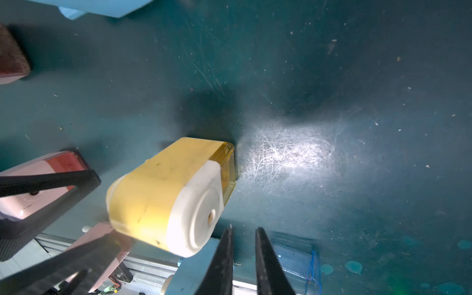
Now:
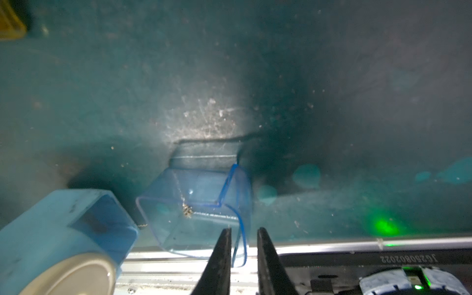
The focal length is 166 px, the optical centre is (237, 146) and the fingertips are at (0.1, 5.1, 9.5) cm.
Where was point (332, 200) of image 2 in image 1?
[369, 283]
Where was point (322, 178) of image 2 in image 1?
[363, 270]
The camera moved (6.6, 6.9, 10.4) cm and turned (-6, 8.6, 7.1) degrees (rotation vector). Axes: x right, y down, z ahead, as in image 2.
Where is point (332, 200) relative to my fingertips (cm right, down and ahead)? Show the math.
Match in image 1: (369, 283)
Lens distortion: small, but non-square pixels can throw off triangulation
Depth ~ 10.5 cm
Right of the camera ~ 6.1 cm
Down from the camera ~ 3.2 cm
From the fingertips = (right, down, depth) - fingertips = (6.1, 3.2, 10.5) - (0.1, 5.1, 9.5) = (6.0, -1.9, 1.0) cm
Between the fingers? no
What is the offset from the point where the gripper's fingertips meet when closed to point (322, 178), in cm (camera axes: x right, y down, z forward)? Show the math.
Match in image 1: (363, 270)
Lens distortion: small, but non-square pixels can throw off triangulation
Depth ~ 9.8 cm
Right of the camera = (x - centre x) * depth / focal length = (322 - 237) * 9.8 / 166 = 5.0 cm
Down from the camera = (y - centre y) * depth / focal length = (178 - 146) * 9.8 / 166 = 1.9 cm
From the fingertips = (right, down, depth) - fingertips = (5.0, 1.9, 9.8) - (0.1, 5.1, 9.5) = (4.9, -3.2, 0.3) cm
Between the fingers? no
